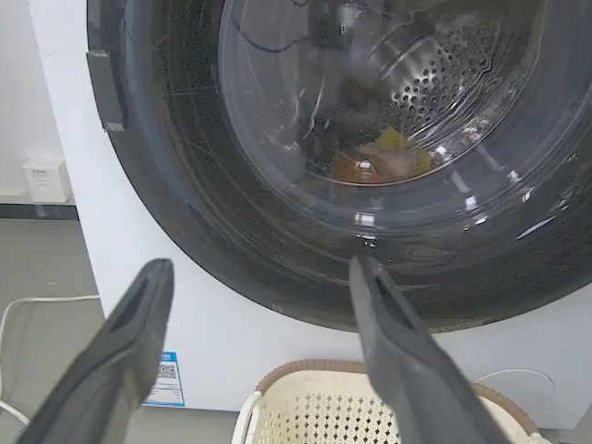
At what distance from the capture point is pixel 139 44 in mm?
335

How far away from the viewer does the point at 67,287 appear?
862 mm

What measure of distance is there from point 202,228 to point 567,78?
33.3cm

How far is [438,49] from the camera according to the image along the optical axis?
38.9 cm

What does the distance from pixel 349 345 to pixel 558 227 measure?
25.0 cm

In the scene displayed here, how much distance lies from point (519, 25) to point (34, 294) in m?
0.902

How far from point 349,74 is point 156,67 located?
6.54 inches

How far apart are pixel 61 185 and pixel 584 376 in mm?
1062

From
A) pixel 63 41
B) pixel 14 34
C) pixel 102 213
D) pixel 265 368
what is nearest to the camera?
pixel 63 41

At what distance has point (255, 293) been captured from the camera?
1.419 feet

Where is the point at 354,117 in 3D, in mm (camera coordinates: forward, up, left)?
(420, 96, -54)

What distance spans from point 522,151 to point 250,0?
10.64 inches

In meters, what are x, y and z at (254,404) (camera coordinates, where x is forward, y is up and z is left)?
(0.461, -0.196, 0.044)

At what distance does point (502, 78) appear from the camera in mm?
395

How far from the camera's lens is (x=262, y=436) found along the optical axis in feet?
1.611

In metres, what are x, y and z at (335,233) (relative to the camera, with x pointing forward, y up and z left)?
(0.434, -0.012, -0.038)

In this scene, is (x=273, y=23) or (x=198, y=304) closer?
(x=273, y=23)

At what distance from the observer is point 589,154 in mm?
368

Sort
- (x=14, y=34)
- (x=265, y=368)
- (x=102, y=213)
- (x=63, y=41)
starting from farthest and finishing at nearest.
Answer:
1. (x=14, y=34)
2. (x=265, y=368)
3. (x=102, y=213)
4. (x=63, y=41)

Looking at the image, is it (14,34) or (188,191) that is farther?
(14,34)

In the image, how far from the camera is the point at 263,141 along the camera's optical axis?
1.379ft

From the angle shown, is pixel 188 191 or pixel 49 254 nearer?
pixel 188 191

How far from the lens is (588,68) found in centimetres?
36.1
